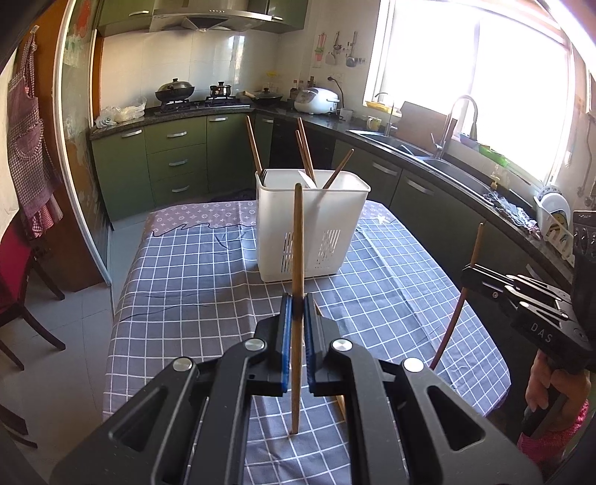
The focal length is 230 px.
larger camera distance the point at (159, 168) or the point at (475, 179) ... point at (159, 168)
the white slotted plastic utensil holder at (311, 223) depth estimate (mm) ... 290
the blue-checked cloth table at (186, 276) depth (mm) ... 332
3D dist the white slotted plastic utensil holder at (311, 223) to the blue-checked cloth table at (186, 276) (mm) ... 212
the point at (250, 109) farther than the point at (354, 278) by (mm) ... 1150
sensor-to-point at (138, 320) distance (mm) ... 254
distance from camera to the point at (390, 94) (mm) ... 1306
